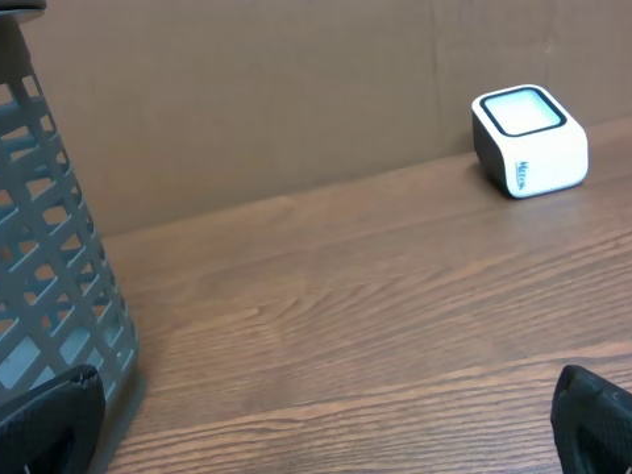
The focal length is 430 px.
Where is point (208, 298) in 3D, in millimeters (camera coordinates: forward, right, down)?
(446, -112, 64)

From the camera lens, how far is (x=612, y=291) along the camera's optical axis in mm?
322

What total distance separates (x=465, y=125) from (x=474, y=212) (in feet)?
0.601

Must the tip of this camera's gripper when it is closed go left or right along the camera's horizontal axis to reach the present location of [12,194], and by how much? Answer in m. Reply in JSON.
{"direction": "left", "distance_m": 0.156}

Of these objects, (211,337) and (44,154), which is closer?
(44,154)

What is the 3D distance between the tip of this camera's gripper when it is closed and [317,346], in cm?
25.8

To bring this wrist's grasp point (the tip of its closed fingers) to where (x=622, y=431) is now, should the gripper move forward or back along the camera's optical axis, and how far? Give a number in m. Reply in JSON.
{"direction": "back", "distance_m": 0.027}

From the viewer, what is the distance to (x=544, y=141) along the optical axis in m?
0.442

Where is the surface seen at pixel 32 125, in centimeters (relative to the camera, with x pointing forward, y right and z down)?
(23.8, -15.8, -6.2)

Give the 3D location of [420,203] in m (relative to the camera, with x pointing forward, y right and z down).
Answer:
(0.514, 0.126, -0.040)

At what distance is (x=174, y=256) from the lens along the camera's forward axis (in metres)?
0.545

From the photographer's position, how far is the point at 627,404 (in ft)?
0.229

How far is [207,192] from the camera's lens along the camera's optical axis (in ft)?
2.109

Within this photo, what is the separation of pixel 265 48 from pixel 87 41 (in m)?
0.226

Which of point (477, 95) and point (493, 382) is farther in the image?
point (477, 95)

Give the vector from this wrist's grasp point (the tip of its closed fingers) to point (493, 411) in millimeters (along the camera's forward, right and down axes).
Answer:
(167, 110, 74)

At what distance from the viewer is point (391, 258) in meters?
0.427

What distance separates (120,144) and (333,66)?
318 millimetres

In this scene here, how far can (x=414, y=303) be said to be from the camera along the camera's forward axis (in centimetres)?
36.4

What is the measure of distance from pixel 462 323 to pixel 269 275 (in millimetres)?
206

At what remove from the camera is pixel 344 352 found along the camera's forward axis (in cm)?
33.4

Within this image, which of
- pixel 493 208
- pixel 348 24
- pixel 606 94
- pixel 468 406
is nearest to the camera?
pixel 468 406

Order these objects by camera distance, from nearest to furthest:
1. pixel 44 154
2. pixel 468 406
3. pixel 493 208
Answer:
pixel 44 154, pixel 468 406, pixel 493 208

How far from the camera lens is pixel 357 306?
14.88 inches

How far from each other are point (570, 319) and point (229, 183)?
1.556 feet

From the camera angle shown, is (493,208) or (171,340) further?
(493,208)

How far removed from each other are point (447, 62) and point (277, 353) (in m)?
0.432
